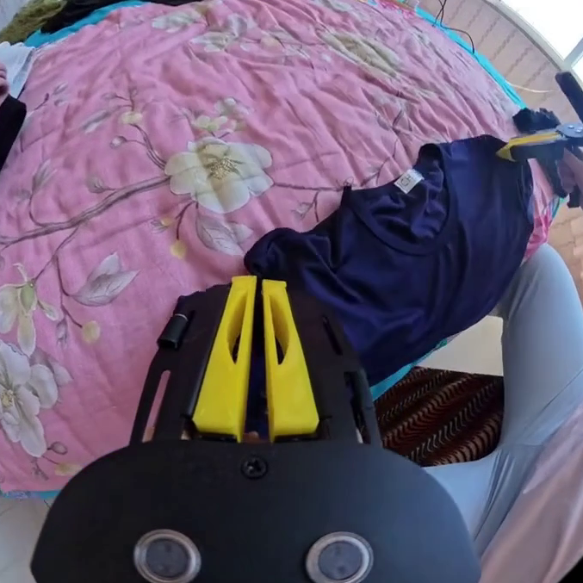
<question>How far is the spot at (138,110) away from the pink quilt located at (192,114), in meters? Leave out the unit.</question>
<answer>0.056</answer>
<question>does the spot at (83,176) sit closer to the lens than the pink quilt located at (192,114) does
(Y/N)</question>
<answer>Y</answer>
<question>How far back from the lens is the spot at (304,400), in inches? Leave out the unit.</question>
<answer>2.7</answer>
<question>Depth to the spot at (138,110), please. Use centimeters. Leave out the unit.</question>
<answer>15.5</answer>
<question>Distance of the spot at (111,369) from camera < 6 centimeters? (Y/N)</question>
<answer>N</answer>
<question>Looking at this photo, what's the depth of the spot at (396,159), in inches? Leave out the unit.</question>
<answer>8.5</answer>
